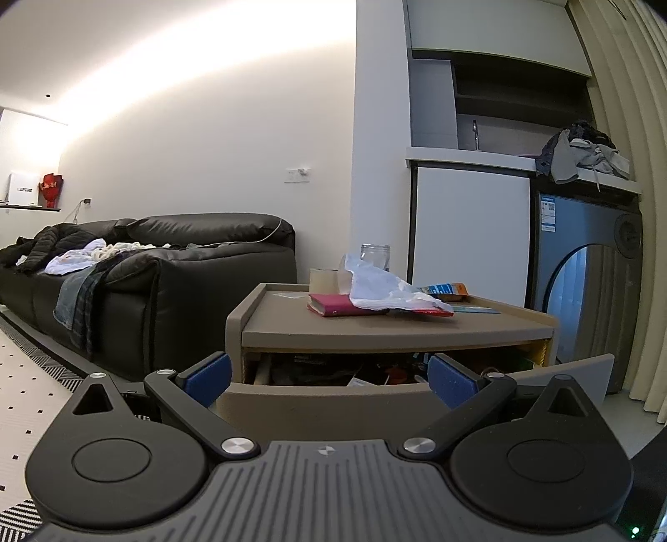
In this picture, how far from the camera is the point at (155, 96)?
2.11 m
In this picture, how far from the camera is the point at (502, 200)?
1.00 m
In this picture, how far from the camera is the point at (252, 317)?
0.37 m
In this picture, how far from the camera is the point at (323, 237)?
1.82 m
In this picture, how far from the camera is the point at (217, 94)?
1.95 m
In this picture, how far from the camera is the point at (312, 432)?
0.20 m
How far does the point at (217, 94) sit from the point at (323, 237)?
1.42 m
